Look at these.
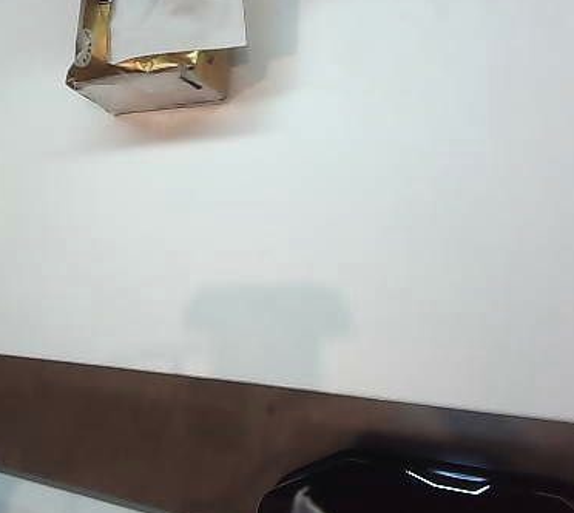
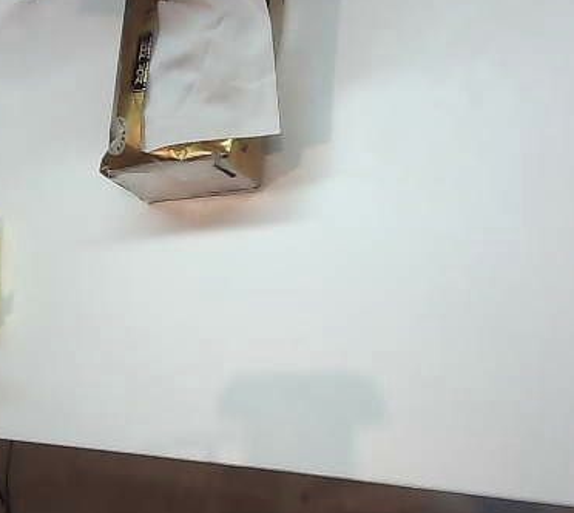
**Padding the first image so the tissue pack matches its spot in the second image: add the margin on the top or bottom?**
Top

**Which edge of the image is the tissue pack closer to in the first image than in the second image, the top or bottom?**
Top

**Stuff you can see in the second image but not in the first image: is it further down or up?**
Up

